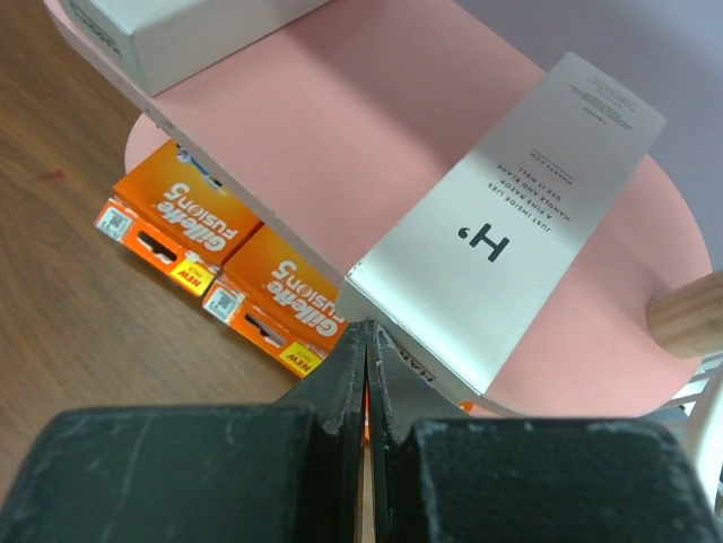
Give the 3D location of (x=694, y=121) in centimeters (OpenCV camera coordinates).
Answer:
(25.9, -12.6, 35.1)

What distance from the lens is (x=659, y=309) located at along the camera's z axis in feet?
0.639

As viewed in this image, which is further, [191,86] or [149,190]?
[149,190]

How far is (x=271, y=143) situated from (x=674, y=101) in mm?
334

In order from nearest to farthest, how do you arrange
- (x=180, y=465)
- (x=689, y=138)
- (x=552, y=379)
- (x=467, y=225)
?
1. (x=180, y=465)
2. (x=467, y=225)
3. (x=552, y=379)
4. (x=689, y=138)

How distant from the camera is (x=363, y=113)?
0.695 ft

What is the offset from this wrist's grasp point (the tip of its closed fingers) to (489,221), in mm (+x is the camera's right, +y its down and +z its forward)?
(44, -38, 10)

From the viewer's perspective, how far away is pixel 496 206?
0.533 feet

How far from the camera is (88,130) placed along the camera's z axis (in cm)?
39.5

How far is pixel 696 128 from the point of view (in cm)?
35.3

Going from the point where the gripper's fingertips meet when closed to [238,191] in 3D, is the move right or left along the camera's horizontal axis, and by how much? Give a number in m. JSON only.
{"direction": "left", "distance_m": 0.054}

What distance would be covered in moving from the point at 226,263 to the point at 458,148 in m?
0.185

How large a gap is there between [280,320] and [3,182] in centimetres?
26.6

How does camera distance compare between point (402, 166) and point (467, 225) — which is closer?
point (467, 225)

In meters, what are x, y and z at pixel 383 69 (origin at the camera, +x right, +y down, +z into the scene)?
(0.007, -0.107, 0.227)

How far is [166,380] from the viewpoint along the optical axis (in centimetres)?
32.8

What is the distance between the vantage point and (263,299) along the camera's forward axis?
314 millimetres

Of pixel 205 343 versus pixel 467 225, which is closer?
pixel 467 225

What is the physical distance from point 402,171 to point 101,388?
0.887ft

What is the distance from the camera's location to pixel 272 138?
19.5 centimetres

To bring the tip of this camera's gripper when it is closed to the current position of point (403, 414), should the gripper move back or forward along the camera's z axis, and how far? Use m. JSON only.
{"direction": "back", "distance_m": 0.075}

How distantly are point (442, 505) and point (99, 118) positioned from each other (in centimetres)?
47.9

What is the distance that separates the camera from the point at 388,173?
0.659ft

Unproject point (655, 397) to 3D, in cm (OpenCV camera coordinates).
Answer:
(12.0, 5.0, 18.5)

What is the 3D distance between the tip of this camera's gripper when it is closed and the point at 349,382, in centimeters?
5.7

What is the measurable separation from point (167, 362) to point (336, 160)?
225 mm

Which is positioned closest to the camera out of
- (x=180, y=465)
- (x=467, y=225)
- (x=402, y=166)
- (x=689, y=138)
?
(x=180, y=465)
